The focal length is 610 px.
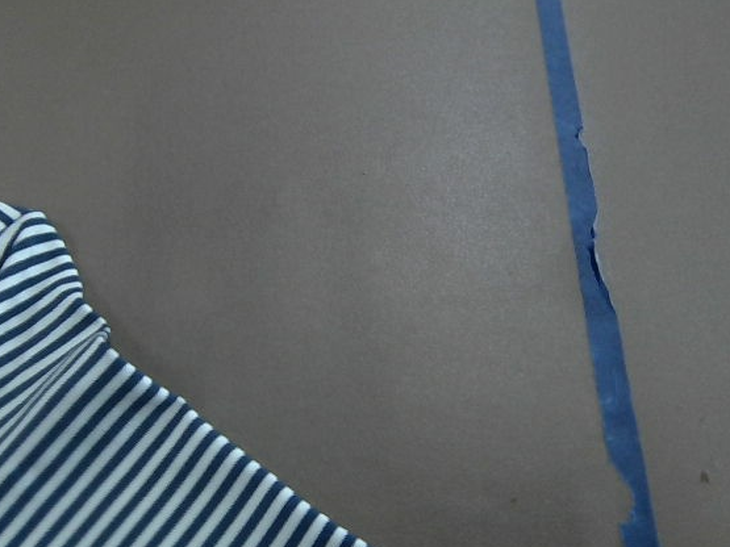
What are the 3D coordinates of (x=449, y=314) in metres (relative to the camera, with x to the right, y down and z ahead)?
(0.027, 0.013, 0.196)

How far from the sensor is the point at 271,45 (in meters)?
0.244

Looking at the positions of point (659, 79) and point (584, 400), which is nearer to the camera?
point (584, 400)

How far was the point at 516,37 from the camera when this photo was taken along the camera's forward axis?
9.51 inches

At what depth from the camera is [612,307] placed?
0.196 metres

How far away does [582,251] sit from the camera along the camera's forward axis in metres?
0.204

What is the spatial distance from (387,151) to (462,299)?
6.2 cm

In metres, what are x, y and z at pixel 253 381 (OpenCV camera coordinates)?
(-0.035, 0.034, 0.189)

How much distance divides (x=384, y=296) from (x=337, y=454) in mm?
52

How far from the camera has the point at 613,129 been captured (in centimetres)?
22.3

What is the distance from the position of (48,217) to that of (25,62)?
75 millimetres

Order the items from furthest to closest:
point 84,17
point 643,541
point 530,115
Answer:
point 84,17 → point 530,115 → point 643,541

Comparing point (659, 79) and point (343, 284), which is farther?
point (659, 79)

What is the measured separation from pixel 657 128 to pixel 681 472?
12.2 cm

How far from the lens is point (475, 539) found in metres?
0.170

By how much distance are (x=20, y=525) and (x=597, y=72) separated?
24.5 centimetres

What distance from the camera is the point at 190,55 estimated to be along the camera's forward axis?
243 millimetres

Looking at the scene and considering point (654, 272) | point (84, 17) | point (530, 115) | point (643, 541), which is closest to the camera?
point (643, 541)

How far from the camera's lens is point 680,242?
0.204m

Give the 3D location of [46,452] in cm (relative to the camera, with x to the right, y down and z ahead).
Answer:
(-9.2, 5.2, 17.4)

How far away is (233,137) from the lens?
0.226 m

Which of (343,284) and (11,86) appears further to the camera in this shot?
(11,86)

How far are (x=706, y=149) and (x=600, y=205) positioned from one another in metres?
0.047
